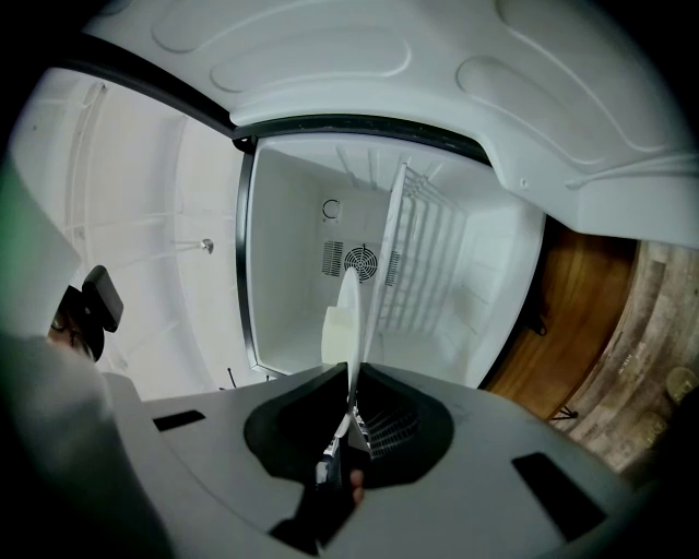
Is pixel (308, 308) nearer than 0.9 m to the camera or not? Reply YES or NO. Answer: YES
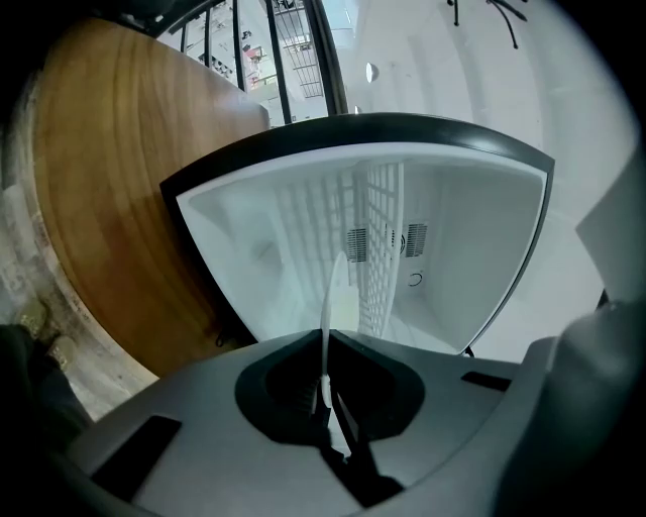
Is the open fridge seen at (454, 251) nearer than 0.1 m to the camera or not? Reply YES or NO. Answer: NO
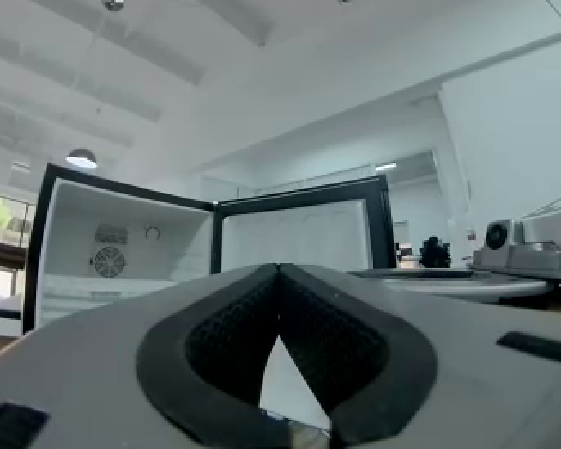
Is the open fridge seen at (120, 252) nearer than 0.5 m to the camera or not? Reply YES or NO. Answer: NO
